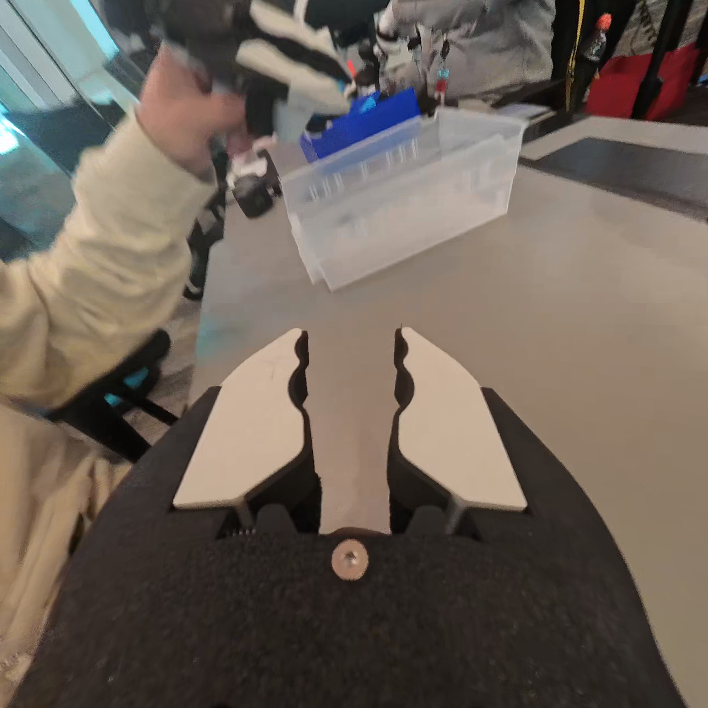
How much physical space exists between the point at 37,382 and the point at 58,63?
5.353 m

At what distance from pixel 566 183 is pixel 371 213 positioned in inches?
11.60

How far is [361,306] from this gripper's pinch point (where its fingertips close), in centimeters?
23.9

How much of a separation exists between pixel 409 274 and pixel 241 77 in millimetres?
251

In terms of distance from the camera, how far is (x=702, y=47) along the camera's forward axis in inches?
67.35

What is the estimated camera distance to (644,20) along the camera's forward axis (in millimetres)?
2159

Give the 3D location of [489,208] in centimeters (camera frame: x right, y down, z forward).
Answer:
(18.1, -19.4, 39.7)

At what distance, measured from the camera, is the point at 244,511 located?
2.45 inches

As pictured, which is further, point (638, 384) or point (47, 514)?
point (47, 514)

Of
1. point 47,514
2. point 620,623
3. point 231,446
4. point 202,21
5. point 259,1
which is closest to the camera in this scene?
point 620,623

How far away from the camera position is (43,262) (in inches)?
13.09

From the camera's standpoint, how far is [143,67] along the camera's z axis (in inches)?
50.49

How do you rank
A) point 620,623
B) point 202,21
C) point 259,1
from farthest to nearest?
1. point 259,1
2. point 202,21
3. point 620,623

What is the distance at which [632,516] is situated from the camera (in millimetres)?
172

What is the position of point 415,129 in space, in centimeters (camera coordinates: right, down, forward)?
(9.9, -36.3, 48.0)

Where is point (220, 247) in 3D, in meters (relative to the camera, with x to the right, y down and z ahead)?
(-0.299, -0.237, 0.665)

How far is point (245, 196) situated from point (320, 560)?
826 millimetres

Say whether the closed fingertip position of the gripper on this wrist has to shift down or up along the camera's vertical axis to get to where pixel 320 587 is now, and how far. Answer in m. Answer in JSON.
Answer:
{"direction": "down", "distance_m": 0.046}

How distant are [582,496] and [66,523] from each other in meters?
0.428

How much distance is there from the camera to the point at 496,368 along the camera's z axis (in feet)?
0.859

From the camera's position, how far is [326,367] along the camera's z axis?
0.325m

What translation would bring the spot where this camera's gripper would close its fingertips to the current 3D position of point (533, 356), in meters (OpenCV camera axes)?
(0.157, 0.012, 0.115)

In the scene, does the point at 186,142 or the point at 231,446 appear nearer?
the point at 231,446

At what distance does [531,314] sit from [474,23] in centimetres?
106.6

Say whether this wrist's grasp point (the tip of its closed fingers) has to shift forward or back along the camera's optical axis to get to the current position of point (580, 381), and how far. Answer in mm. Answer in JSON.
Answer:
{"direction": "forward", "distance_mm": 89}

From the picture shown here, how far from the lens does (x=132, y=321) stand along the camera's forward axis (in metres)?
0.368

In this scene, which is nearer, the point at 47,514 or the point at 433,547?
the point at 433,547
